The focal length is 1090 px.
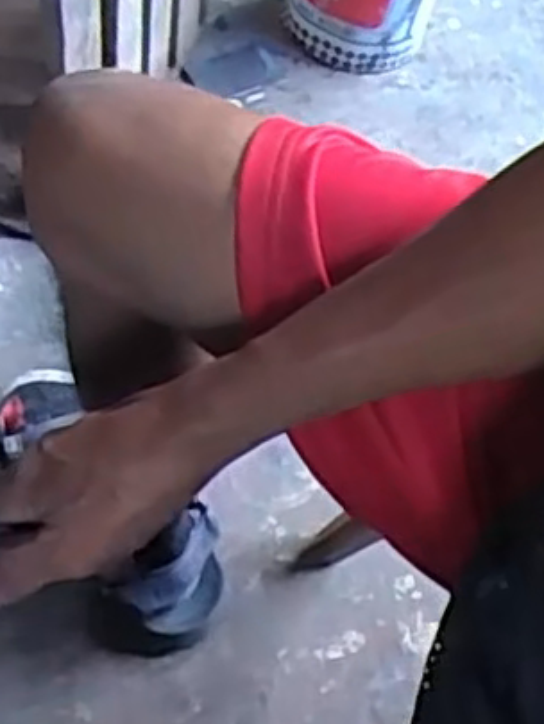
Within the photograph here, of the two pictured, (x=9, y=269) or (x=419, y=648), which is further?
(x=9, y=269)

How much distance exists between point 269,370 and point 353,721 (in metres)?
0.51

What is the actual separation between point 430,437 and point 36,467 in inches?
5.93

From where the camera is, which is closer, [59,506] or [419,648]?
[59,506]

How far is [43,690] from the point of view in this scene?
0.82m

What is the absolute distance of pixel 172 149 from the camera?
451 mm

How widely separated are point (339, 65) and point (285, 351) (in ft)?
2.74

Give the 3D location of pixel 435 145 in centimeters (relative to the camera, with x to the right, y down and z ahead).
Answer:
(17.2, -22.7, 112.4)

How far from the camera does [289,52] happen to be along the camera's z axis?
1168mm

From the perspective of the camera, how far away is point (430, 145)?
3.686ft

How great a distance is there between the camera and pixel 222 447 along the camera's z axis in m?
0.41

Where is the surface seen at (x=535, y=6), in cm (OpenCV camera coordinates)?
(32.9, -44.2, 130.5)

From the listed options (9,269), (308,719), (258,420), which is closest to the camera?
(258,420)

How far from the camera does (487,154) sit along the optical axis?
1123mm

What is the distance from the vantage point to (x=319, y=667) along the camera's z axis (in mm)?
852

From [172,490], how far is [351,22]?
0.82 metres

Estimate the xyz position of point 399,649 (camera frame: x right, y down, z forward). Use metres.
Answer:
(0.098, 0.215, 0.865)

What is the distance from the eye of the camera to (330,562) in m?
0.89

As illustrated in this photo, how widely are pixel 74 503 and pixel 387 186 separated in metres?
0.17

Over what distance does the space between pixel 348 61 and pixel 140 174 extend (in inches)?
30.48

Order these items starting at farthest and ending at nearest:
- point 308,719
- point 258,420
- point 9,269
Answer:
point 9,269
point 308,719
point 258,420

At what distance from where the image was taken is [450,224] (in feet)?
1.24

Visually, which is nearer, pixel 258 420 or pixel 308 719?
pixel 258 420
